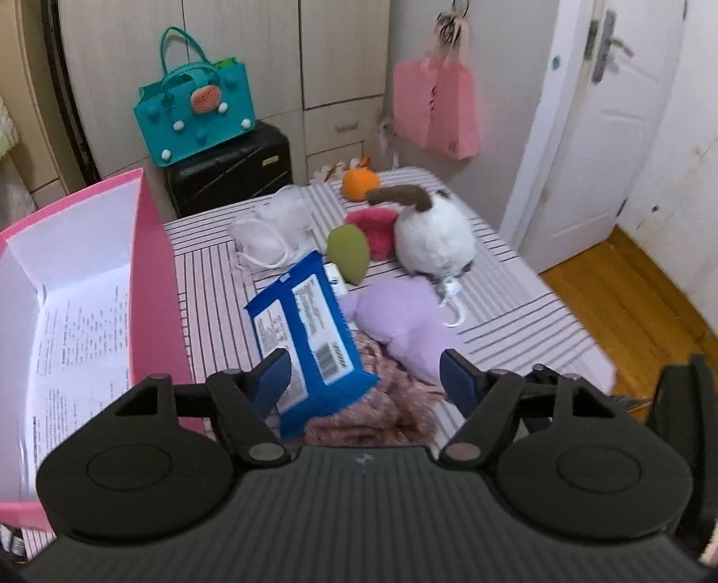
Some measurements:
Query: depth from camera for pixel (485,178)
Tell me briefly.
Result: It's roughly 91.8 centimeters from the lens.
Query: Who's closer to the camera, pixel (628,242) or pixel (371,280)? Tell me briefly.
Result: Pixel (371,280), I think.
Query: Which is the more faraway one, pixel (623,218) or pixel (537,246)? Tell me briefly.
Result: It's pixel (623,218).
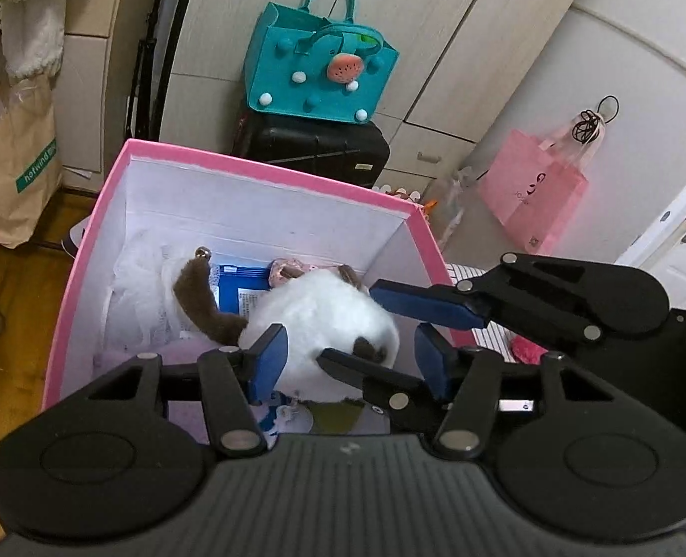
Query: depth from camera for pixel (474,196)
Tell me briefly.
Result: It's roughly 120.3 centimeters from the lens.
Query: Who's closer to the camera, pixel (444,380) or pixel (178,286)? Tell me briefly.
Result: Pixel (444,380), I think.
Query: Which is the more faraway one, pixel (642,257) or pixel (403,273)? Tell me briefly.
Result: It's pixel (642,257).
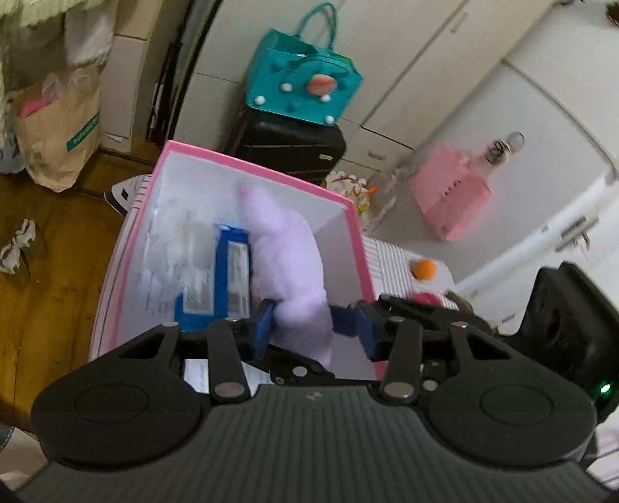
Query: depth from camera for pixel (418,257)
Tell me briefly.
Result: It's roughly 53.3 centimeters from the lens.
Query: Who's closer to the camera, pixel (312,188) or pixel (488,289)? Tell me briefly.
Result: Pixel (312,188), I think.
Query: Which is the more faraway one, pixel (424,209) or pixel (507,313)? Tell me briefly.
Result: It's pixel (507,313).
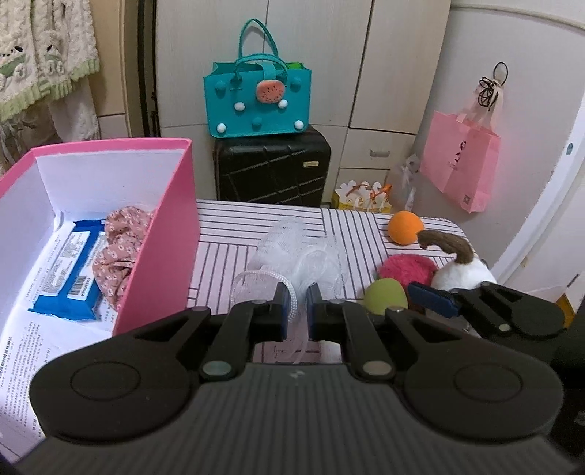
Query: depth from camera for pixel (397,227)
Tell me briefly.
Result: It's roughly 30.5 centimeters from the lens.
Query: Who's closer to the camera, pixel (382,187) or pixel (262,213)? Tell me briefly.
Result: Pixel (262,213), I think.
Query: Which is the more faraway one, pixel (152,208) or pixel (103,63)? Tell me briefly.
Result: It's pixel (103,63).
